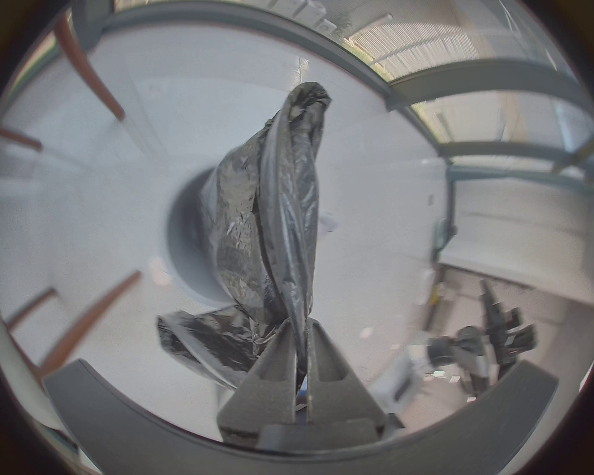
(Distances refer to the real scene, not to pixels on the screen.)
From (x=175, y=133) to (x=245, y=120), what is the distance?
20.0cm

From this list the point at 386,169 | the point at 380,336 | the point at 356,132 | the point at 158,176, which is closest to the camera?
the point at 158,176

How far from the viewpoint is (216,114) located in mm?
350

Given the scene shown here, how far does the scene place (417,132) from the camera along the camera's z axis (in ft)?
3.63

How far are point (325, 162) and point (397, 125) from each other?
822mm

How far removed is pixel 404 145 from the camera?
3.117 feet

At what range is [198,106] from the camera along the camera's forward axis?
0.32 meters

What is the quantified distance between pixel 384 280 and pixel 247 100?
1236 millimetres

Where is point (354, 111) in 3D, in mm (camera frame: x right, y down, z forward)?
(277, -609, 628)

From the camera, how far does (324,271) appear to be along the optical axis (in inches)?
26.79

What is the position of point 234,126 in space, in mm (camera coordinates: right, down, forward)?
(-178, -318, 386)

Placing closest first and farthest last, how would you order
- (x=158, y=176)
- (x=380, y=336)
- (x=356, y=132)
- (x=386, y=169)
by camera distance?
(x=158, y=176) → (x=356, y=132) → (x=386, y=169) → (x=380, y=336)

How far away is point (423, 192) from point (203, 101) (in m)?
1.80

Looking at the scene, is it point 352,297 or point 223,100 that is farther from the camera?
point 352,297

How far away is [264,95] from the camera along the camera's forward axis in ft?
1.33

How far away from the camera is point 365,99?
660 mm

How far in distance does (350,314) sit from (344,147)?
885 millimetres

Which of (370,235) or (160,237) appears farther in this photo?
(370,235)

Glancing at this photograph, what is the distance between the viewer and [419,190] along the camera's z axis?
47.68 inches

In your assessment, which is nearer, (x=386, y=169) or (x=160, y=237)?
(x=160, y=237)

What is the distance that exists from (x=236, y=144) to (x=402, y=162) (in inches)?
43.18

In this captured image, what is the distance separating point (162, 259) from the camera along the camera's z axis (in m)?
0.35

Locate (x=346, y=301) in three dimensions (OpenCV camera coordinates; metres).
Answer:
(0.269, 0.347, 0.816)
